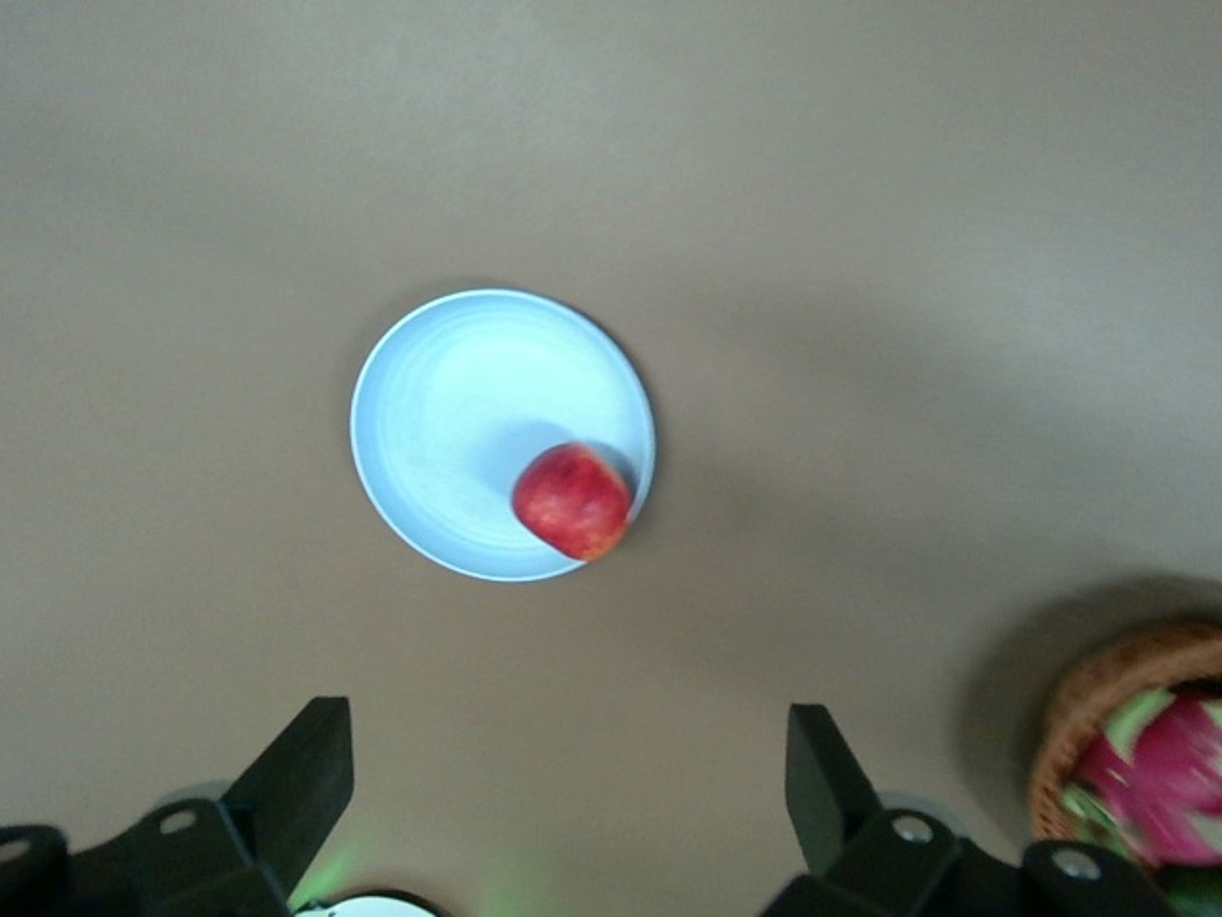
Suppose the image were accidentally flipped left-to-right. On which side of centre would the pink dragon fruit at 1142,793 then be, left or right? left
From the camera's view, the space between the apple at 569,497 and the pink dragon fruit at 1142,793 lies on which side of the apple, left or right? right
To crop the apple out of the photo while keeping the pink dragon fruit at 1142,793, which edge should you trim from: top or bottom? top
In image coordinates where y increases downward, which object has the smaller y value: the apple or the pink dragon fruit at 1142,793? the apple
